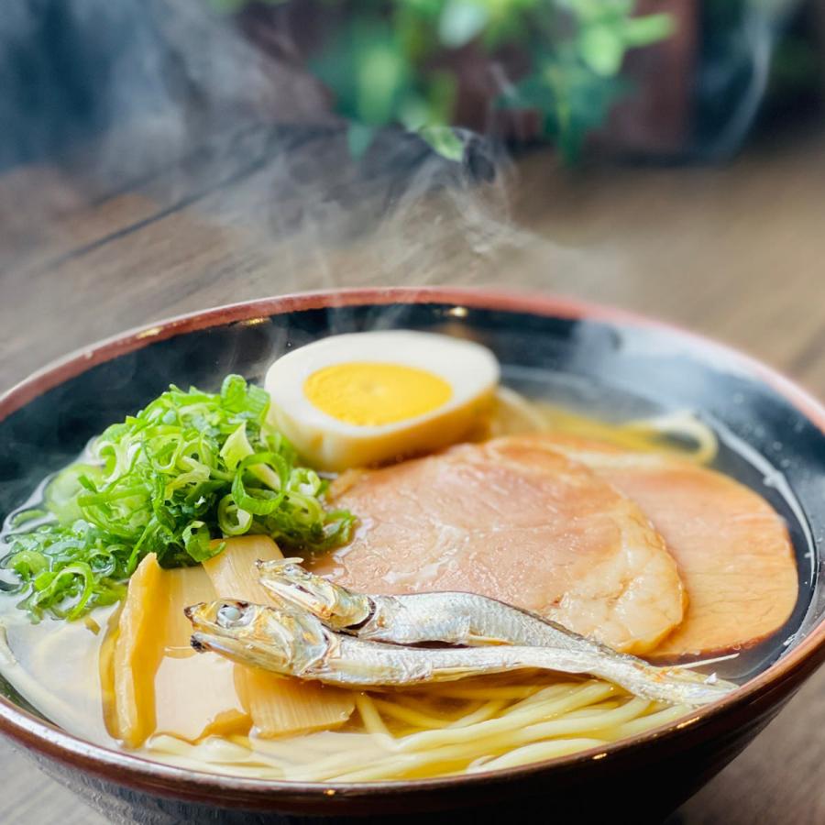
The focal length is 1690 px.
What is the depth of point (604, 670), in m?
0.351
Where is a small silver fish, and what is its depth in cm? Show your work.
Location: (373, 660)
Endpoints: (193, 634), (725, 693)
Size in the image = √((725 − 193)² + (693 − 634)²) = 535 px
Real size ≈ 10.8 cm
Depth = focal length × real size ÷ size in the image = 1690 × 10.8 ÷ 535 = 34.1 cm
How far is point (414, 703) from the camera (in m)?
0.359
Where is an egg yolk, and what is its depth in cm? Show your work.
Location: (375, 392)
Endpoints: (303, 390), (452, 392)
Size in the image = √((452 − 303)² + (392 − 390)²) = 149 px
Real size ≈ 3.8 cm
Depth = focal length × real size ÷ size in the image = 1690 × 3.8 ÷ 149 = 43.1 cm
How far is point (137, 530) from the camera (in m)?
0.375
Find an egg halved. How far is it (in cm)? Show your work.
Location: (380, 396)
Endpoints: (270, 409), (498, 379)
Size in the image = √((498 − 270)² + (409 − 379)²) = 230 px
Real size ≈ 5.9 cm
Depth = focal length × real size ÷ size in the image = 1690 × 5.9 ÷ 230 = 43.4 cm
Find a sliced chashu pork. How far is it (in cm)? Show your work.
Location: (512, 541)
Endpoints: (334, 494), (680, 582)
Size in the image = √((680 − 334)² + (582 − 494)²) = 357 px
Real size ≈ 8.3 cm
Depth = focal length × real size ÷ size in the image = 1690 × 8.3 ÷ 357 = 39.3 cm
